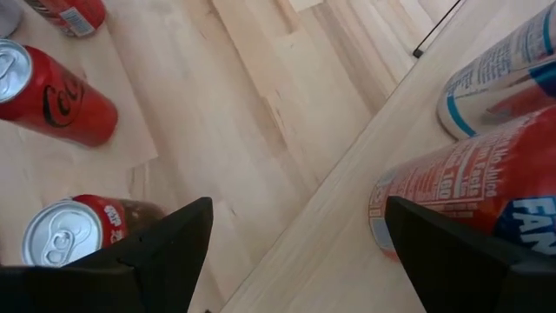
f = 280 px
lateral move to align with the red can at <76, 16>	Left 24 centimeters
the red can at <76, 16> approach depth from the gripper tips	26 centimeters
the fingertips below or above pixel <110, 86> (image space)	Below
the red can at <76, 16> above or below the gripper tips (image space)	Above
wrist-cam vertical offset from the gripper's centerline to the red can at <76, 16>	Up 10 centimeters
